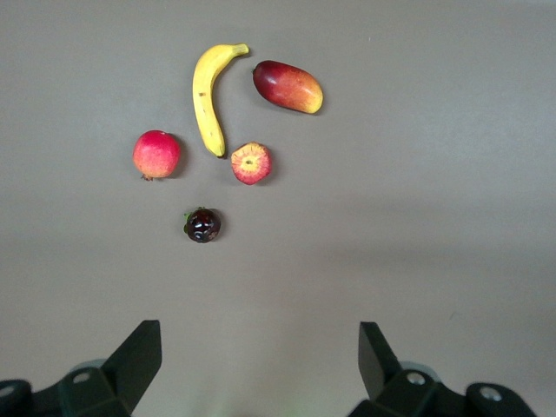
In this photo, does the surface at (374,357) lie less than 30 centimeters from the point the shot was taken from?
yes
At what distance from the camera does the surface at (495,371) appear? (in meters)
That's 0.660 meters.
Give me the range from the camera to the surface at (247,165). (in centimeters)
Somewhere near 54.4 centimeters.
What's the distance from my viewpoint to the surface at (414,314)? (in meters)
That's 0.644 meters.
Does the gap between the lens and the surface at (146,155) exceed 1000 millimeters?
no
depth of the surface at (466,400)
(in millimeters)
Somewhere near 100 millimeters.
